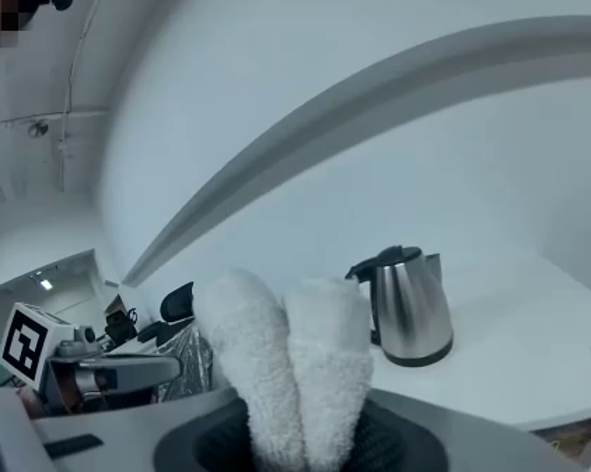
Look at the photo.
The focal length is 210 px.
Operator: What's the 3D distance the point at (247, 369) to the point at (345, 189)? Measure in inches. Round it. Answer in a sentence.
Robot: The 3D distance between the point at (247, 369) and the point at (345, 189) comes to 30 inches.
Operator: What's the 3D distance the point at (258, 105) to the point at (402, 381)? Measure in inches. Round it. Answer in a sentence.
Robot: The 3D distance between the point at (258, 105) and the point at (402, 381) comes to 37 inches.
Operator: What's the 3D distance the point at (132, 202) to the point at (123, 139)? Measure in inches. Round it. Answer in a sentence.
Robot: The 3D distance between the point at (132, 202) and the point at (123, 139) comes to 22 inches.
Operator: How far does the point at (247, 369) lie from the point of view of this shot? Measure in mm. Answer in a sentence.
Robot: From where the picture was taken, the point at (247, 369) is about 72 millimetres away.
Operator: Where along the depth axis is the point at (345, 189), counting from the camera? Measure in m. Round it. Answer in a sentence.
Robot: The point at (345, 189) lies at roughly 0.78 metres from the camera.
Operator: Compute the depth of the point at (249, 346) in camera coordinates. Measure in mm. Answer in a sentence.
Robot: The point at (249, 346) is at a depth of 76 millimetres.
